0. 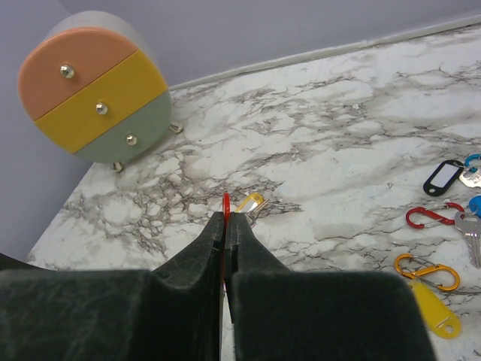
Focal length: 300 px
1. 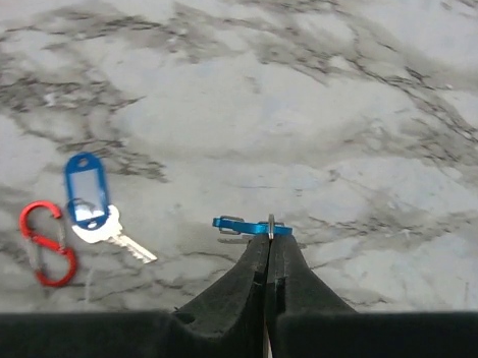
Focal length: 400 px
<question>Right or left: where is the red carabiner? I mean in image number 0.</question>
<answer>Right.</answer>
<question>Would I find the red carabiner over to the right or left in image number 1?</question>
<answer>Left.</answer>
